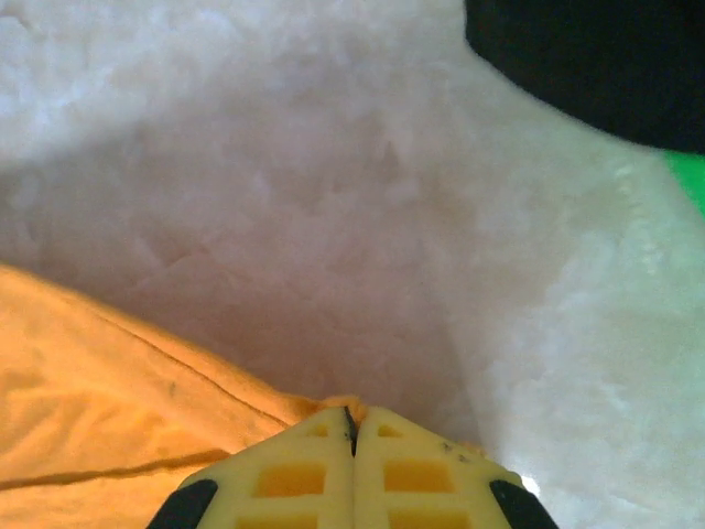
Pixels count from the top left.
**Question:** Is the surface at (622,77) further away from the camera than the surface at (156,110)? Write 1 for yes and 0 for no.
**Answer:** 0

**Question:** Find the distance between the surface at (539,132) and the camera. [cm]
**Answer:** 21.7 cm

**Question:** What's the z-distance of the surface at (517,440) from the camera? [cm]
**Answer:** 24.3 cm

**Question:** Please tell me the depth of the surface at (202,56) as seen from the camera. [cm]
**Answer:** 24.0 cm

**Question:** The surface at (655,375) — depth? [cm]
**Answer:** 22.5 cm

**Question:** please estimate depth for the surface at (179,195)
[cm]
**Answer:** 25.5 cm

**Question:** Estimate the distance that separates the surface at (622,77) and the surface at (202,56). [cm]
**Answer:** 21.0 cm

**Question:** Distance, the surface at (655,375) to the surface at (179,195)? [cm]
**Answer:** 28.2 cm

